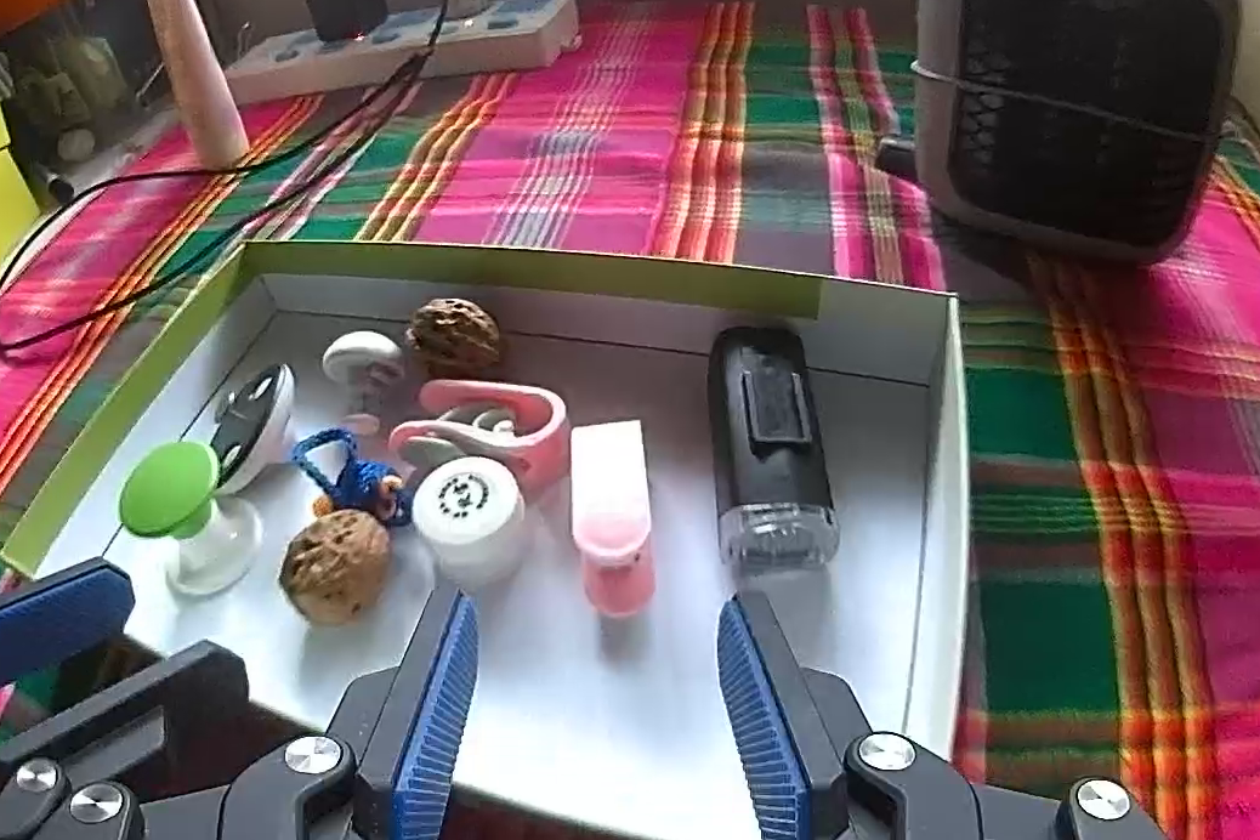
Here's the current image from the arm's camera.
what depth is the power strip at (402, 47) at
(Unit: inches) ~16.3 inches
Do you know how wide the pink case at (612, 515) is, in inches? ~0.7 inches
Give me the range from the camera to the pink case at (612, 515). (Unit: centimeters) ~16.4 centimeters
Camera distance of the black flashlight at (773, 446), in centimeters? ~17.2 centimeters
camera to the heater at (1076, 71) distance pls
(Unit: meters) ~0.184 meters
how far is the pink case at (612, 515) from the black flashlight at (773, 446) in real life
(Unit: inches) ~1.6 inches
